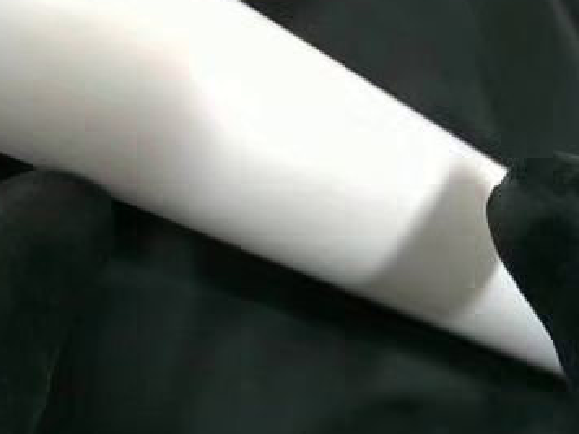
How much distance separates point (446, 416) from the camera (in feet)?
0.433

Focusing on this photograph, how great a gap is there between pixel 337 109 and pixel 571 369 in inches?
1.85

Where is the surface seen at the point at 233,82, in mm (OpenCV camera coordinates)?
(-8, -19, 91)

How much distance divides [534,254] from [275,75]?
1.65 inches

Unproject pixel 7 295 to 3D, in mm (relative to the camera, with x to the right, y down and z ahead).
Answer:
(-29, 8, 68)

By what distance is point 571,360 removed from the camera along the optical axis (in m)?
0.080

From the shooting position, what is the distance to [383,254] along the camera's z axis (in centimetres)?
10.9

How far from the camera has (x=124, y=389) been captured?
103mm

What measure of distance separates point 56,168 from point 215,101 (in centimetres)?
2.3

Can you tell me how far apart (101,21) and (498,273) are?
7.6cm

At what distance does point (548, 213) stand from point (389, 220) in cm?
2.8

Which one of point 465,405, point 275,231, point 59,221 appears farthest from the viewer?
point 465,405

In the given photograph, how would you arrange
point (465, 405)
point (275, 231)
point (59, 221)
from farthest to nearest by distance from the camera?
1. point (465, 405)
2. point (275, 231)
3. point (59, 221)

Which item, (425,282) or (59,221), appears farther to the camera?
(425,282)

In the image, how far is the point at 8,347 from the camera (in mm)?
67

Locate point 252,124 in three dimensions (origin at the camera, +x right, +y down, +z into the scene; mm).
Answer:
(-5, -13, 94)

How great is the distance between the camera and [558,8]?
8.18 inches

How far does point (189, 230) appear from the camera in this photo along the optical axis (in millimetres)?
117

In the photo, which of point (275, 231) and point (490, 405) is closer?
point (275, 231)

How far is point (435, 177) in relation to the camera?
0.110 m

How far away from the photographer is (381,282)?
0.368 feet

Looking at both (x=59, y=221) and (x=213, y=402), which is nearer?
(x=59, y=221)
